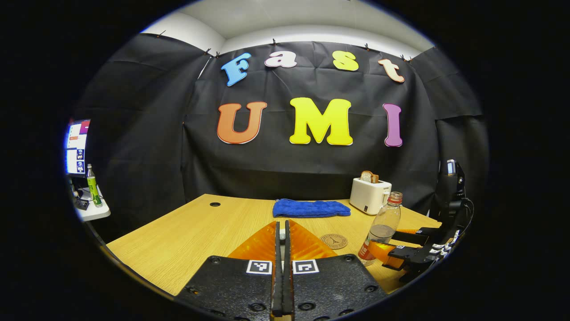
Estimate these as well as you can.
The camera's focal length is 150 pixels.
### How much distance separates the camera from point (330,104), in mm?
That's 705 millimeters.

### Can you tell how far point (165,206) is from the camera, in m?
It's 0.604 meters away.

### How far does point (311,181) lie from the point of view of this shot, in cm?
That's 71.4 centimeters.

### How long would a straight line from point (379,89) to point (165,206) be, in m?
Roughly 1.579 meters.

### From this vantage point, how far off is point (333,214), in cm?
Depth: 54.8 centimeters.

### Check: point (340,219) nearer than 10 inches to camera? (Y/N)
N

